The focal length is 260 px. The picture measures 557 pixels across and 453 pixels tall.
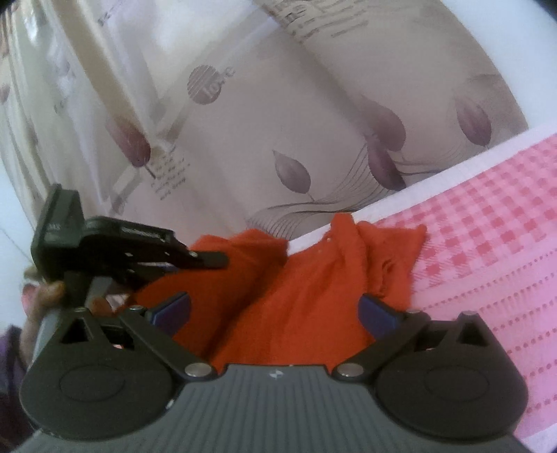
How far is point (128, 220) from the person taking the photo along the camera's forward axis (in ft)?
2.186

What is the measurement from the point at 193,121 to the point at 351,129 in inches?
11.52

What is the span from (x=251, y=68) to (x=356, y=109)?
18.4 centimetres

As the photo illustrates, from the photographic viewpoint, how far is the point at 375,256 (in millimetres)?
214

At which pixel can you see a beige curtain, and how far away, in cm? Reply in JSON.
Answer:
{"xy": [313, 122], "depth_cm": 38.1}

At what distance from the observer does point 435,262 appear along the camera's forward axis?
18.9 cm

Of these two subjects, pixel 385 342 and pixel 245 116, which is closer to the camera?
pixel 385 342

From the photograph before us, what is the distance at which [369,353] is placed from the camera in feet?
0.198

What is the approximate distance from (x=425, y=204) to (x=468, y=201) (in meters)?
0.065

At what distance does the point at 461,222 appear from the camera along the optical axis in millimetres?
205

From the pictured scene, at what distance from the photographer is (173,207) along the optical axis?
0.526 meters

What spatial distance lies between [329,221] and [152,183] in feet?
1.162

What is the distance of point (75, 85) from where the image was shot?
50.6cm

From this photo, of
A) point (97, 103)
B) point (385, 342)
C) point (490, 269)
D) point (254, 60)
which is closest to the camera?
point (385, 342)

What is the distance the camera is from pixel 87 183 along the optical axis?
2.083ft

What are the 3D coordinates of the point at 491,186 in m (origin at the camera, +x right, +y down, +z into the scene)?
(0.241, -0.051, 0.207)

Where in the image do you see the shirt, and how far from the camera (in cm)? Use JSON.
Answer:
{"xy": [313, 286], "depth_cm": 24.4}

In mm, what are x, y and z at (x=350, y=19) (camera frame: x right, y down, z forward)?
(107, -296, 257)

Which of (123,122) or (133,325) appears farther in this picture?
(123,122)
